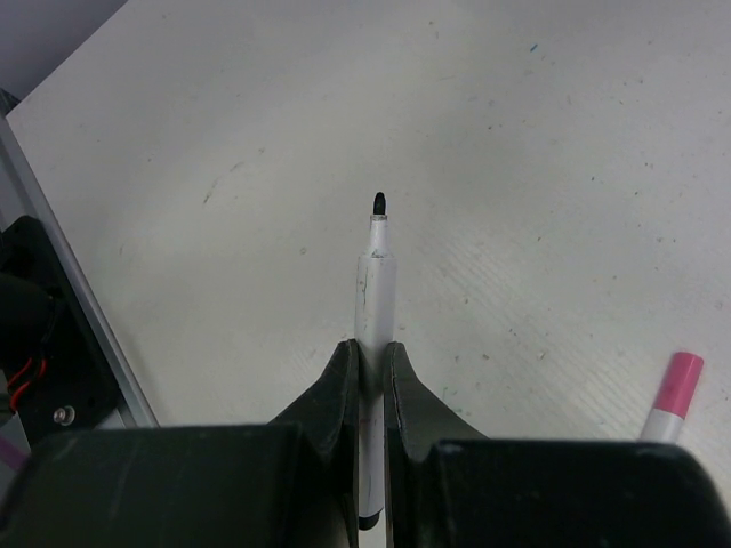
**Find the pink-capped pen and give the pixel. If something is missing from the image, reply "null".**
column 674, row 394

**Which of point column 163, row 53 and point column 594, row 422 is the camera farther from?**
Point column 163, row 53.

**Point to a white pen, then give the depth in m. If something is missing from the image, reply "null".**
column 375, row 285, 0.131 metres

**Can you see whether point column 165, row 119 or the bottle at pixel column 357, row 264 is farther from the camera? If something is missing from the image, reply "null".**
null

